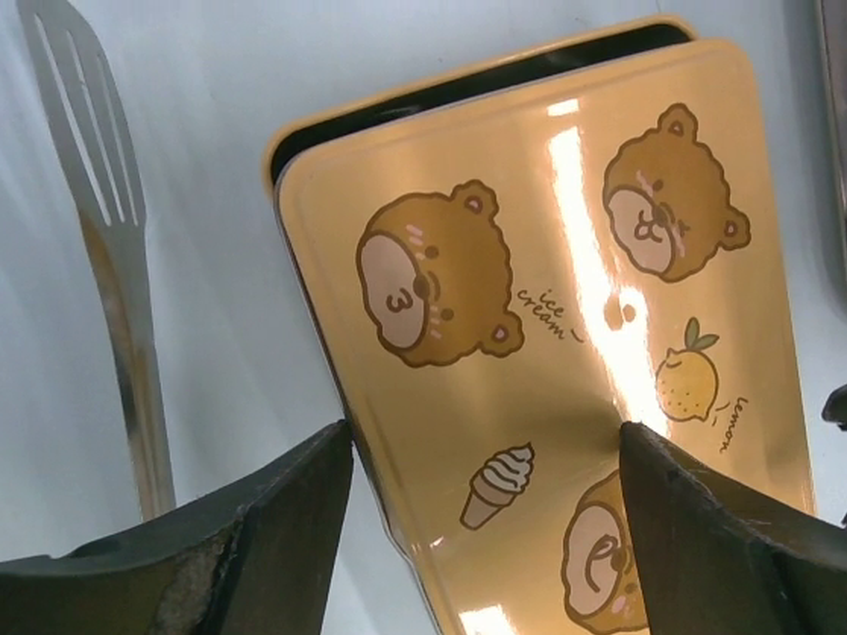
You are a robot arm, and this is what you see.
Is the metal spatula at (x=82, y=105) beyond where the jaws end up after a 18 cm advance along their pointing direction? nope
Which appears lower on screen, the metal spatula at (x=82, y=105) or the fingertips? the fingertips
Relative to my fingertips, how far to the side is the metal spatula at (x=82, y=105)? left: 110 mm
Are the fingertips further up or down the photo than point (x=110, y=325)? down
